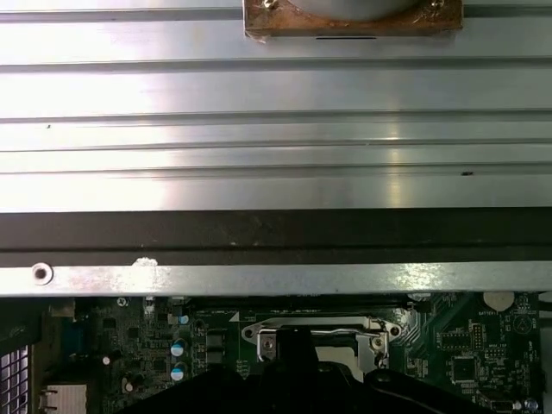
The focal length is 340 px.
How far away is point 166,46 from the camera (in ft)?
0.83

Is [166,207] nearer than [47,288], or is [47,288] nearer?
[47,288]

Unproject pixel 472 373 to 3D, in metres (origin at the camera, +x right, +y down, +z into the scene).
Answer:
(0.129, 0.106, 0.220)

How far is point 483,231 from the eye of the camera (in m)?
0.07

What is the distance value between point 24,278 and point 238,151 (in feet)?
0.63

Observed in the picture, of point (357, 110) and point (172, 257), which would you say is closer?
point (172, 257)

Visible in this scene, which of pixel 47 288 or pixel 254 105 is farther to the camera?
pixel 254 105

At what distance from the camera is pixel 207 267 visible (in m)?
0.07

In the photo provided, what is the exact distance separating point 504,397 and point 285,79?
0.26m

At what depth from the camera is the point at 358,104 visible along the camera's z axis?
10.02 inches

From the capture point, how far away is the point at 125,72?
9.92 inches

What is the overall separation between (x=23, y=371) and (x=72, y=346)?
0.108 feet

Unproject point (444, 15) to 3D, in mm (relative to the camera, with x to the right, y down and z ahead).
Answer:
(124, -142, 245)

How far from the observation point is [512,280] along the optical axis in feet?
0.24

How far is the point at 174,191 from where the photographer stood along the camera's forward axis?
0.835ft

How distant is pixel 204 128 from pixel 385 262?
20.9 centimetres

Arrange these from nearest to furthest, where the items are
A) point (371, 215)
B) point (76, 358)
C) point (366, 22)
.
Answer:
point (371, 215) → point (76, 358) → point (366, 22)

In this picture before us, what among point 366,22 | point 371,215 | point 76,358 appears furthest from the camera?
point 366,22

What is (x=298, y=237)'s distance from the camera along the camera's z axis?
0.240ft

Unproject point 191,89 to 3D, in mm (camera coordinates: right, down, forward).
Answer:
(-61, -90, 253)

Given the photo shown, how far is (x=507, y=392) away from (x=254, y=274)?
0.24m

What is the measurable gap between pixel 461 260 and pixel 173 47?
250mm

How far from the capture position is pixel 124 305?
0.723 feet
